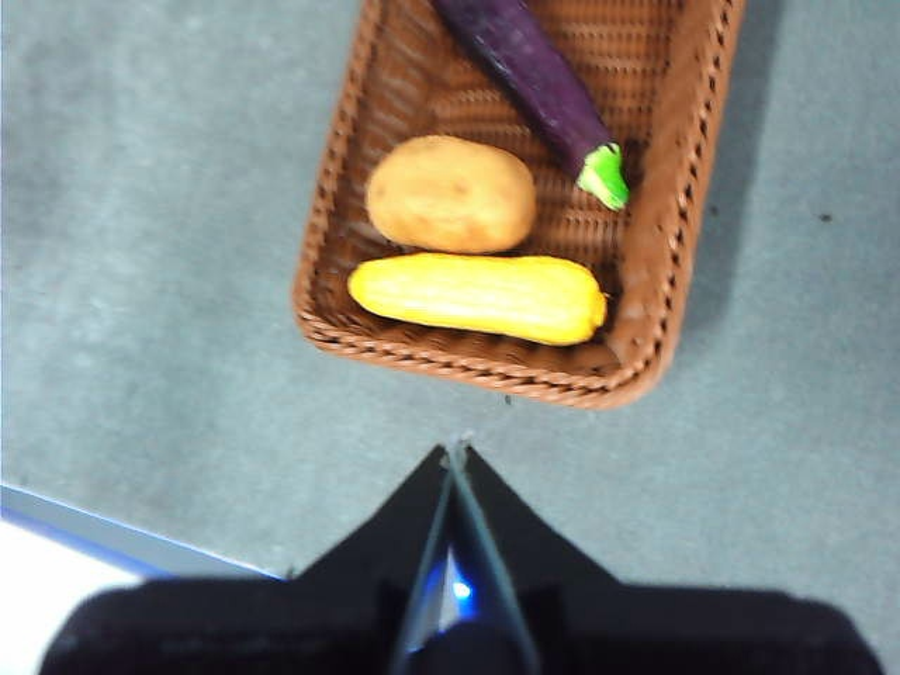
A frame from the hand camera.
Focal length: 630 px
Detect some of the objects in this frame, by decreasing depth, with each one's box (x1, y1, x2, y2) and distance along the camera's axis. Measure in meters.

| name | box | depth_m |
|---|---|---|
| brown wicker basket | [294, 0, 744, 408] | 0.348 |
| purple eggplant | [432, 0, 629, 210] | 0.332 |
| brown potato | [366, 135, 536, 253] | 0.304 |
| yellow corn cob | [347, 253, 606, 346] | 0.300 |

